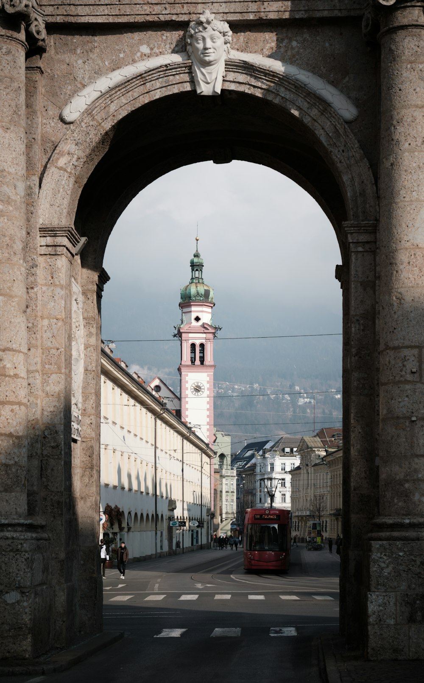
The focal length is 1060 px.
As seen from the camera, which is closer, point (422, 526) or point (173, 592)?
point (422, 526)

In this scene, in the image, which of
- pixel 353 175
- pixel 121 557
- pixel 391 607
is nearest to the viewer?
pixel 391 607

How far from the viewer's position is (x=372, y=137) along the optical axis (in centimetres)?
1423

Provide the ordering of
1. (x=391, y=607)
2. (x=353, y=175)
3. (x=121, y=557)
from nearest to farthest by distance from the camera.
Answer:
(x=391, y=607)
(x=353, y=175)
(x=121, y=557)

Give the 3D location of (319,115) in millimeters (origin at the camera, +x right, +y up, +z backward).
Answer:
(1456, 3082, -14375)

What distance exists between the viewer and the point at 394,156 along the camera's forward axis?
42.4 feet

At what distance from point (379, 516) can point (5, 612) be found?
448 centimetres

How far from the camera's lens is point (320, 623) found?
752 inches

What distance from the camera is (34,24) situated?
13875mm

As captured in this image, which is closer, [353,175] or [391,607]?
[391,607]

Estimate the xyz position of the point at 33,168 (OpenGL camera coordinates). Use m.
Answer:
(-2.41, 2.34, -14.29)

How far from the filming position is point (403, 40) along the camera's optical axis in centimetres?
1308

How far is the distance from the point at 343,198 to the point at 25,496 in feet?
23.7

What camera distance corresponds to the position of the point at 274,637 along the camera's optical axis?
1652 cm

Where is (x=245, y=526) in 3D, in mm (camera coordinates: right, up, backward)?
(1549, -8522, -48562)

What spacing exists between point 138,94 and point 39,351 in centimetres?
384

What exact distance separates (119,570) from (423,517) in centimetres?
2982

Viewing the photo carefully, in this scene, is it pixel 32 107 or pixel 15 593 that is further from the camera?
pixel 32 107

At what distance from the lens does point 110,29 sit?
1470 cm

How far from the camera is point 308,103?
14422mm

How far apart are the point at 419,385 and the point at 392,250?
168 centimetres

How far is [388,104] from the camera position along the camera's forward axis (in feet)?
43.0

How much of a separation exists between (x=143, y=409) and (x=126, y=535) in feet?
34.5
